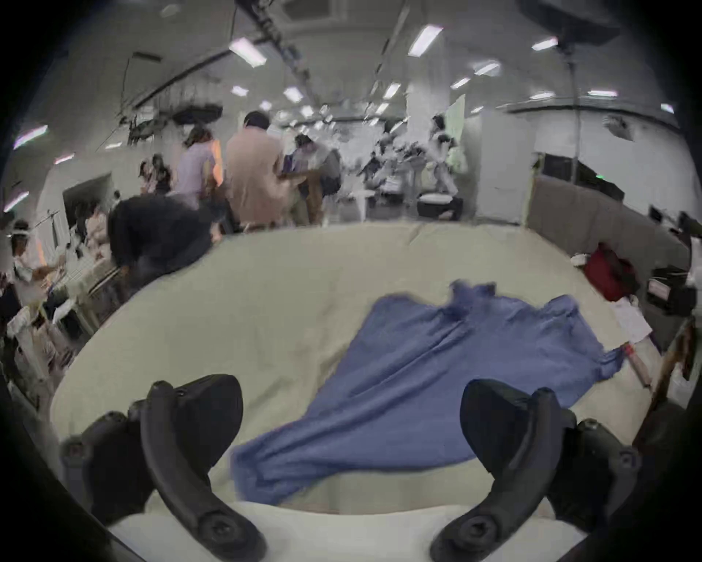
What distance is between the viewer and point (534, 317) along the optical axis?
356 mm

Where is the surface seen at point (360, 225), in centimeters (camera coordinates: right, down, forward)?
(4.3, -27.0, 97.3)

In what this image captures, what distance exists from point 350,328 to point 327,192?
7.882 feet

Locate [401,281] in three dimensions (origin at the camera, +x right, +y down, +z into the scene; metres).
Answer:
(0.130, -0.001, 0.537)

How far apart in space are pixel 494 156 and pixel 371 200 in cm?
222.1

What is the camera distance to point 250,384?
0.286 meters

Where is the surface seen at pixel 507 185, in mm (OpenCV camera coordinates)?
(2389, -1473, 2393)

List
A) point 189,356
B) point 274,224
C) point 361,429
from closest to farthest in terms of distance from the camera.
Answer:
point 361,429
point 189,356
point 274,224

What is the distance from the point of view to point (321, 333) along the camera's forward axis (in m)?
0.386

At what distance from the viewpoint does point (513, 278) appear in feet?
1.718

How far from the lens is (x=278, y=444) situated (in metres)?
0.190

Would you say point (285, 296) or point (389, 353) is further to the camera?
point (285, 296)

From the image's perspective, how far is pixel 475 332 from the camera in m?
0.359

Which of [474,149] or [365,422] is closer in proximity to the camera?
[365,422]

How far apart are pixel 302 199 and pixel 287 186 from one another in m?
0.365

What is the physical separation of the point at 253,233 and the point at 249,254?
299 mm

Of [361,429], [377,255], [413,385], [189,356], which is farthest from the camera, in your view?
[377,255]

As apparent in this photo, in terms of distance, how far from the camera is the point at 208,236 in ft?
2.815

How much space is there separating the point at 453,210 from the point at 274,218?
2.448 metres

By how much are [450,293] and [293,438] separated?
45.2cm

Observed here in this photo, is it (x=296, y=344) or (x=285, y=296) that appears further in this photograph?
(x=285, y=296)

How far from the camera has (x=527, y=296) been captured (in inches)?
17.55

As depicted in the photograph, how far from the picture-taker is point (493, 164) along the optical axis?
228.3 cm
